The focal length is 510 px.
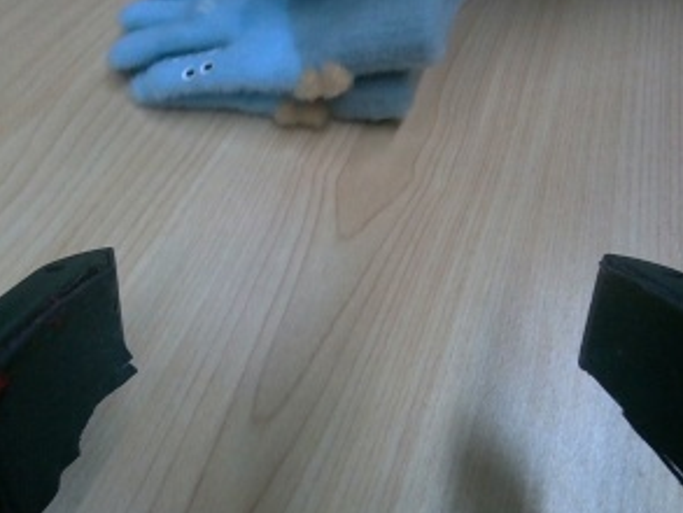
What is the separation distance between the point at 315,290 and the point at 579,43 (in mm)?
154

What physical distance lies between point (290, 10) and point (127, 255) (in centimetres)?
10.0

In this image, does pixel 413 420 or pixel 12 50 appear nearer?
pixel 413 420

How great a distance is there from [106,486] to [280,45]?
138mm

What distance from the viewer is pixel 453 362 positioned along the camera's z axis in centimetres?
12.6

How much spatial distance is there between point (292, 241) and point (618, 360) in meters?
0.089

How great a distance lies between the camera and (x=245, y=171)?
0.164m

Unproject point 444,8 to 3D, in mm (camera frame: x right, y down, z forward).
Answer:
(30, -74, 152)

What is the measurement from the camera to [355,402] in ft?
0.393

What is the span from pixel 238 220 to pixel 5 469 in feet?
0.329

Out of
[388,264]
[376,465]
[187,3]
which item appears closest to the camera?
[376,465]

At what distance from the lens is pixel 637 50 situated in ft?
0.669

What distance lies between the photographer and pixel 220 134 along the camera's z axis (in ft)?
0.575

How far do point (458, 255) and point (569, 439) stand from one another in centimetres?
5.4

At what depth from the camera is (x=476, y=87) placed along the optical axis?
0.190m

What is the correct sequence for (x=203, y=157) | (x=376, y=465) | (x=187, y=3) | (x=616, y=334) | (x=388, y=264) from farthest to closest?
(x=187, y=3) → (x=203, y=157) → (x=388, y=264) → (x=376, y=465) → (x=616, y=334)

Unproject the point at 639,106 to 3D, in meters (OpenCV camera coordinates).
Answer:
(0.104, -0.053, 0.184)

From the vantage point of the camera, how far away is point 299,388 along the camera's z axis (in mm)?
122

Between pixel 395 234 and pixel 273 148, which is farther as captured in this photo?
pixel 273 148

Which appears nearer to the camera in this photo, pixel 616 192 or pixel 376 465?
pixel 376 465

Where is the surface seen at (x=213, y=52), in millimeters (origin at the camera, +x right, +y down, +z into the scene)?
(-46, -73, 176)

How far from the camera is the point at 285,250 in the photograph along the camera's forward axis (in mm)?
146

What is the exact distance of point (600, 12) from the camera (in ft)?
0.721
